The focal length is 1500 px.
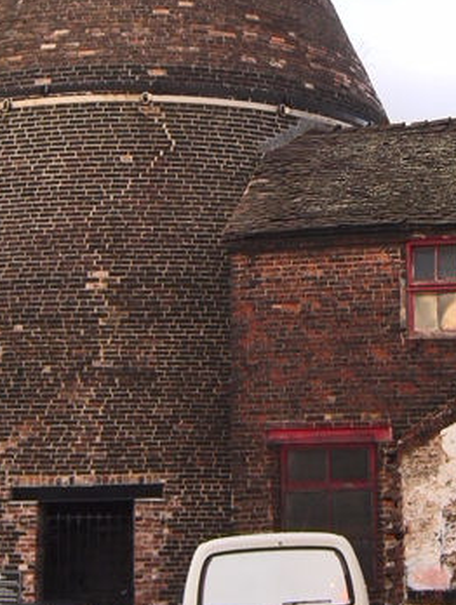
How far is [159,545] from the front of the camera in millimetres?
19743

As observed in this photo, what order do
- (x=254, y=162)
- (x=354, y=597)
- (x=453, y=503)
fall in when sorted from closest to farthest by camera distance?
(x=354, y=597) < (x=453, y=503) < (x=254, y=162)

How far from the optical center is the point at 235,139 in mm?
21458

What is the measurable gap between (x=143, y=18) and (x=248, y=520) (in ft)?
24.7

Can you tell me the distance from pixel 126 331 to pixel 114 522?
2549mm

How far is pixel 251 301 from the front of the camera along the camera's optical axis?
1941 centimetres

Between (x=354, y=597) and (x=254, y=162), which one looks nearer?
(x=354, y=597)

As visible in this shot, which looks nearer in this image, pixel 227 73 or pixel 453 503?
pixel 453 503

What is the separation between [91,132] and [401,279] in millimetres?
5005

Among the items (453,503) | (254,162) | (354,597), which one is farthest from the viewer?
(254,162)

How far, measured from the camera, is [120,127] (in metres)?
21.0

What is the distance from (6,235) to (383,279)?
536 cm

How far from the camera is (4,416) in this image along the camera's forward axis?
20.3m

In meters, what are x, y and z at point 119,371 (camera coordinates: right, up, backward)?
(-1.45, -0.91, -20.25)

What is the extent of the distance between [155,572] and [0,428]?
2.84 m

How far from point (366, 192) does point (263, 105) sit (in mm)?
2761

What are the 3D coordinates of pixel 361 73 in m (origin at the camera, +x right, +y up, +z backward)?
(2.15, 3.70, -24.16)

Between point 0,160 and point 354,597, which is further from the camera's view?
point 0,160

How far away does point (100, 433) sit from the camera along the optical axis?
20.1m

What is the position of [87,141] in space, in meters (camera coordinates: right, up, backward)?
(-1.96, 2.25, -20.99)

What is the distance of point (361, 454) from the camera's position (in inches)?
744

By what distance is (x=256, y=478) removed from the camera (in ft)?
62.2

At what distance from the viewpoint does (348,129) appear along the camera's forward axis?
2195 centimetres
